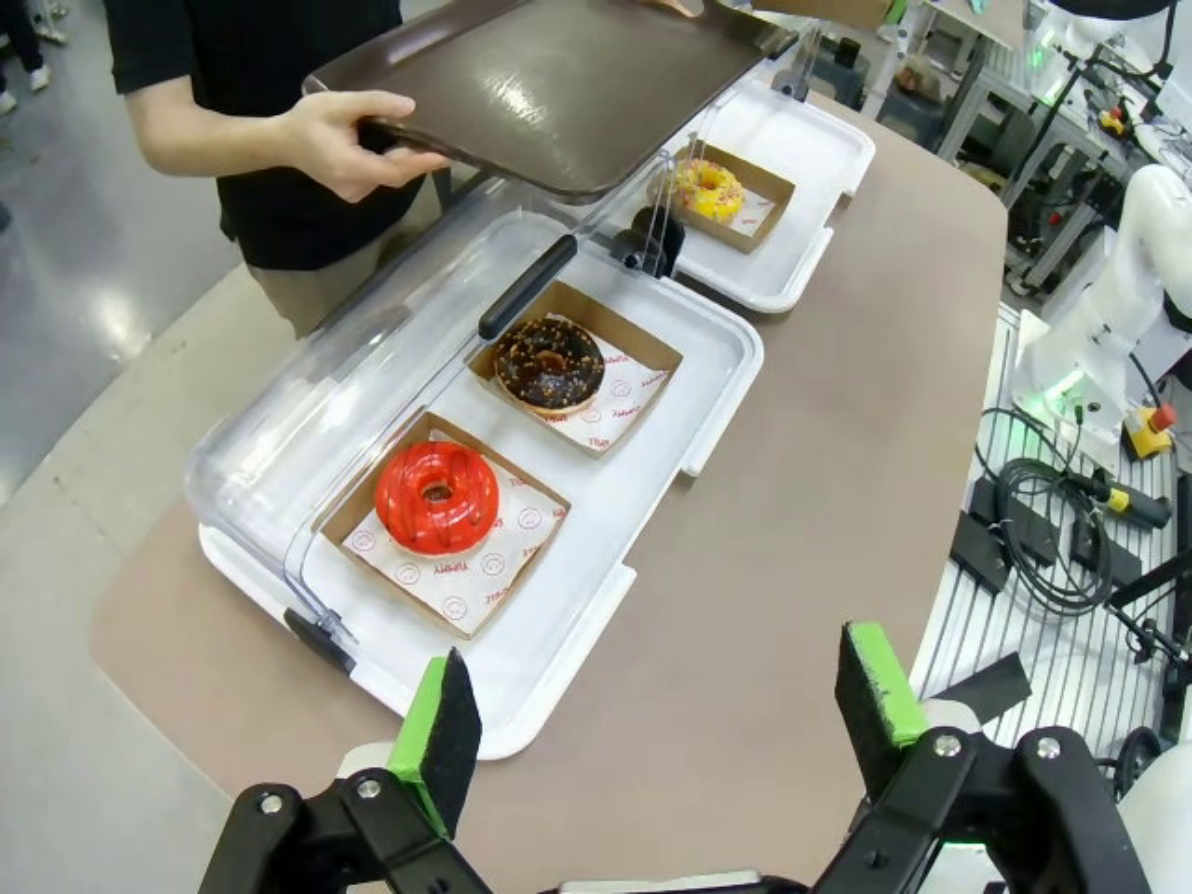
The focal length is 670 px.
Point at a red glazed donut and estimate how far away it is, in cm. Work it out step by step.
Position in the image: (436, 501)
Edge pixels: (375, 498), (498, 498)
Apparent size = 498 - 375 = 123 px
Actual size ≈ 9.1 cm
Depth = focal length * actual size / apparent size = 670 * 9.1 / 123 = 49.6 cm
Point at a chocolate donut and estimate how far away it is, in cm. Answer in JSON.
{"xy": [548, 362], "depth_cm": 56.7}
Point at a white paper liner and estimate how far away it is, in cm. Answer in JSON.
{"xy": [460, 587], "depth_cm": 48.4}
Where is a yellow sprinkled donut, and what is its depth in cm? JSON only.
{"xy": [710, 190], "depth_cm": 71.1}
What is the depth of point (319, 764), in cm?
41.3
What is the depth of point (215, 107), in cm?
52.4
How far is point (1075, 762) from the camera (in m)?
0.078
